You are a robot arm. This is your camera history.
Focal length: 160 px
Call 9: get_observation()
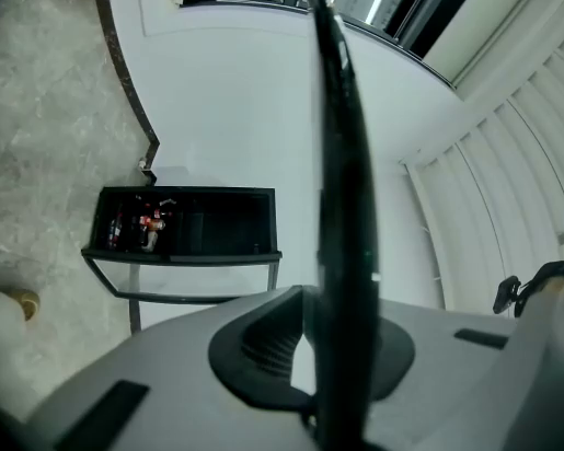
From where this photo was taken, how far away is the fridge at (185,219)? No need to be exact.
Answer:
approximately 41 inches
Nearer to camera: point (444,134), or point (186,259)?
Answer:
point (186,259)
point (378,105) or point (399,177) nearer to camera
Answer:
point (378,105)
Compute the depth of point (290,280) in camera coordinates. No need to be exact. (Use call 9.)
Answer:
approximately 49 inches
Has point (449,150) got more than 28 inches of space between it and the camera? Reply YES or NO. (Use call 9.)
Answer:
YES
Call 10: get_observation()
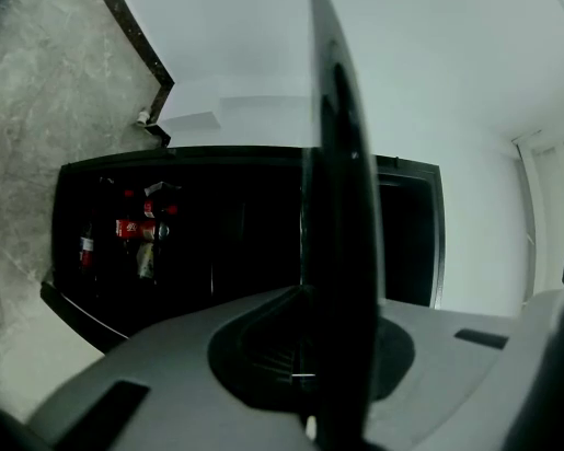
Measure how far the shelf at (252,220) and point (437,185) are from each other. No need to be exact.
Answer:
approximately 20 inches
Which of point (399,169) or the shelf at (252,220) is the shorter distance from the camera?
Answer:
point (399,169)
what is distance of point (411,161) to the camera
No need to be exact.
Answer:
approximately 9 inches
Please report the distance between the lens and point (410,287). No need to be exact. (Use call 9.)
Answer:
approximately 52 inches
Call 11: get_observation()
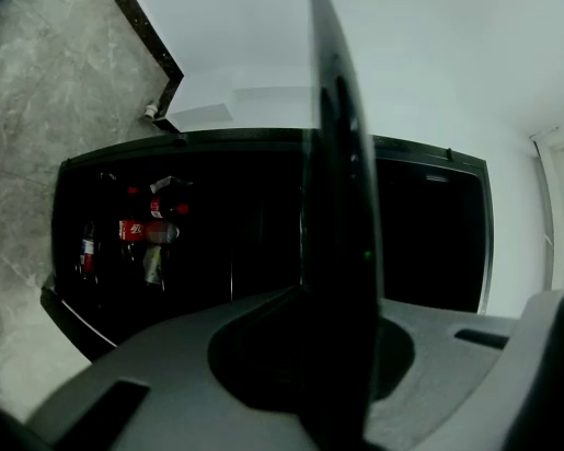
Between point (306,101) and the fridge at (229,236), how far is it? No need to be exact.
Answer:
approximately 24 inches
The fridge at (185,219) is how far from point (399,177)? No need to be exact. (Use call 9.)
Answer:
approximately 86 inches
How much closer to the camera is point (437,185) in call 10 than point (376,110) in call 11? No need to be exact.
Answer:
12 inches
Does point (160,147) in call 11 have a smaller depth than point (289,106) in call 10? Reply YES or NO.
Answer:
YES
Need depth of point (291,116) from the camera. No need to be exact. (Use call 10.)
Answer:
approximately 26 inches
